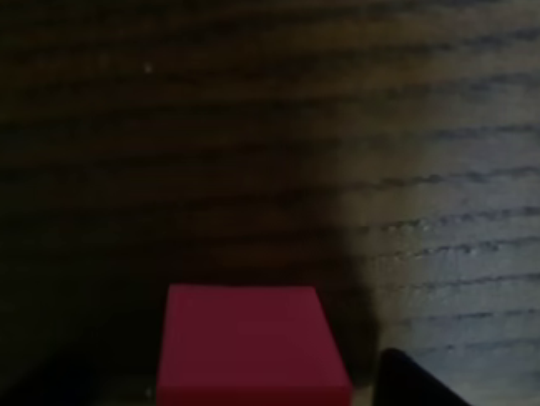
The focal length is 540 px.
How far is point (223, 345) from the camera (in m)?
0.077
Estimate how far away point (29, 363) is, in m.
0.097
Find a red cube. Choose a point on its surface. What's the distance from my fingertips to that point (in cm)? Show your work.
Where the fingertips would meet: at (225, 380), depth ≈ 9.6 cm
Red cube: at (253, 373), depth ≈ 7.1 cm
Ahead = object depth − fingertip depth = 7.1 − 9.6 = -2.5 cm
Right of the fingertips ≈ 0.4 cm
Down from the fingertips ≈ -1.0 cm
Total distance = √(ahead² + right² + down²) = √((-2.5)² + 0.4² + (-1.0)²) = 2.7 cm
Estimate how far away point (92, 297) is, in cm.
9.4
